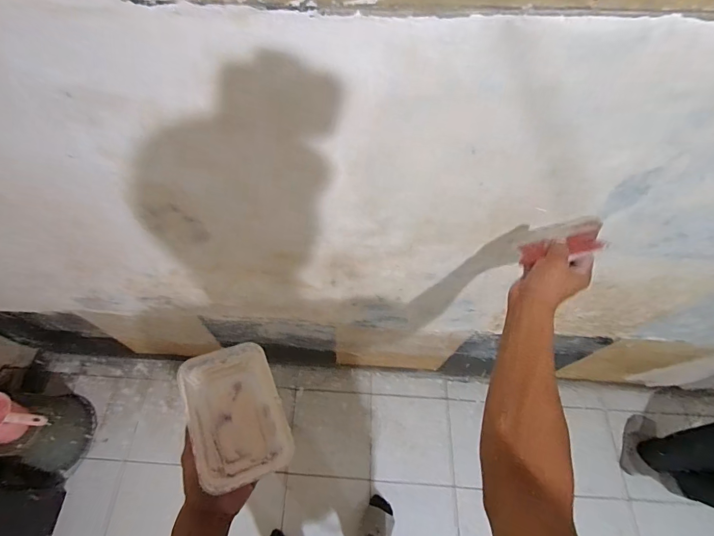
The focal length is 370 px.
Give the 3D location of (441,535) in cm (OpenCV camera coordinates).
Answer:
(26.2, 84.8, 115.8)

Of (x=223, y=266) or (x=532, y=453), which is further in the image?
(x=223, y=266)

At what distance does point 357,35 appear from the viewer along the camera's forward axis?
14.95 inches

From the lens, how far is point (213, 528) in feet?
1.379

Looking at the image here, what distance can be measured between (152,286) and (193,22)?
24.82 inches

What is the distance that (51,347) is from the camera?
1.250 metres

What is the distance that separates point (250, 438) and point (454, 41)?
0.521 m

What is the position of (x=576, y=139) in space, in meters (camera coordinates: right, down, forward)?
(0.270, -0.158, 0.488)

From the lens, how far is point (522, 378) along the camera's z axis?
1.552ft

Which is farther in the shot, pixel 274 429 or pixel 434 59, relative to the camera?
pixel 274 429

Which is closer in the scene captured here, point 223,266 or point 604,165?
point 604,165

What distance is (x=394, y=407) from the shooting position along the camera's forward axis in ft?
4.518

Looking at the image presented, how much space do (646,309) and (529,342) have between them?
59.1 centimetres

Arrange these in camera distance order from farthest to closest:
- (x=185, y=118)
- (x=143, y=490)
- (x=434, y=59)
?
(x=143, y=490) > (x=185, y=118) > (x=434, y=59)

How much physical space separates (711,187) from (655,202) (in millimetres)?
61

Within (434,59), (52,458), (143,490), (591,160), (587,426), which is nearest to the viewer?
(434,59)

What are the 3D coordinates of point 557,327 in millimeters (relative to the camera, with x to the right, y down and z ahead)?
(521, 159, 1008)

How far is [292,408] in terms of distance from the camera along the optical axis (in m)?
1.362

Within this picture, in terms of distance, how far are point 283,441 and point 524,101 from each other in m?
0.511

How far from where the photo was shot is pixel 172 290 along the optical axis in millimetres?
849

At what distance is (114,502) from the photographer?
3.831 feet

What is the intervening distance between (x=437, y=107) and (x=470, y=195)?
169 millimetres

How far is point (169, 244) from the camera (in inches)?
27.50
